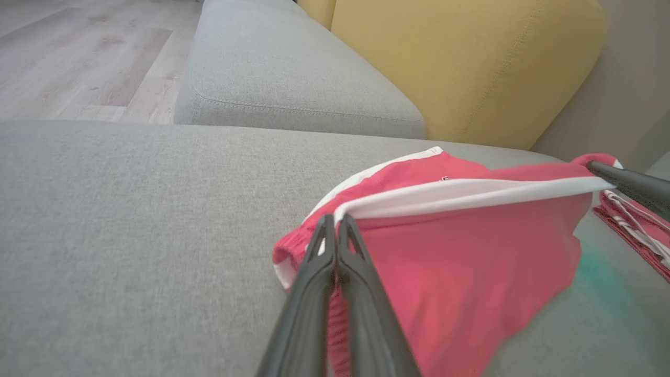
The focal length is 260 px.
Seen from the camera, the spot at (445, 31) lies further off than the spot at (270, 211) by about 16 inches.
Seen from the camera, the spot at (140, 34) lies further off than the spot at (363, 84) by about 37 inches.
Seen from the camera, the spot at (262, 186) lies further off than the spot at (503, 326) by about 3 inches.
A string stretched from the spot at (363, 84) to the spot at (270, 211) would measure 20 inches.
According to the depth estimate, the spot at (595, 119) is 24 inches from the camera.
